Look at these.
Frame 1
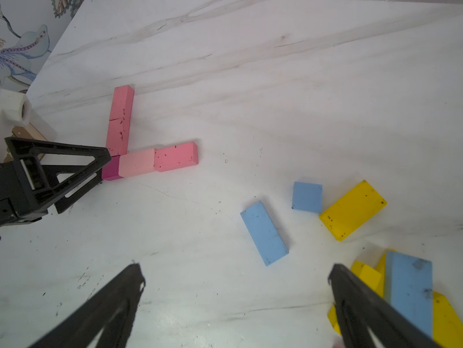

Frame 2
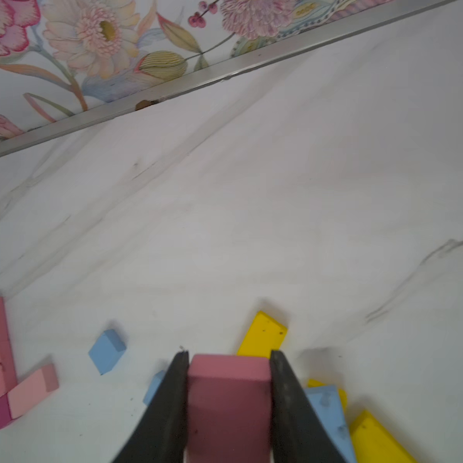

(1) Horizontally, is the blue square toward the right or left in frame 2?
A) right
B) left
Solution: B) left
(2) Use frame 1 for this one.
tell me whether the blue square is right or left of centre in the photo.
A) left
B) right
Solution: B) right
